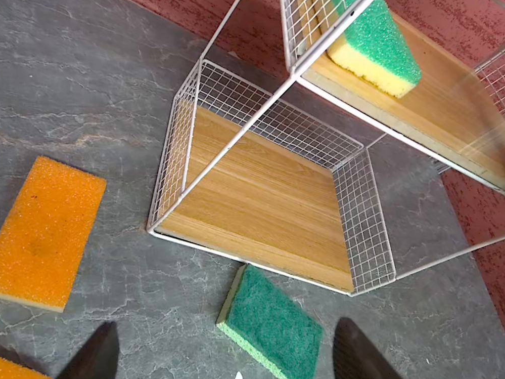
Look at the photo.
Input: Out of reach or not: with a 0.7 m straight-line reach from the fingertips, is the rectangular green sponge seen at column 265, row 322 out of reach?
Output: No
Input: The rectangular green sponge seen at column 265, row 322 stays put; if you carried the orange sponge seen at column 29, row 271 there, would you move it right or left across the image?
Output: Right
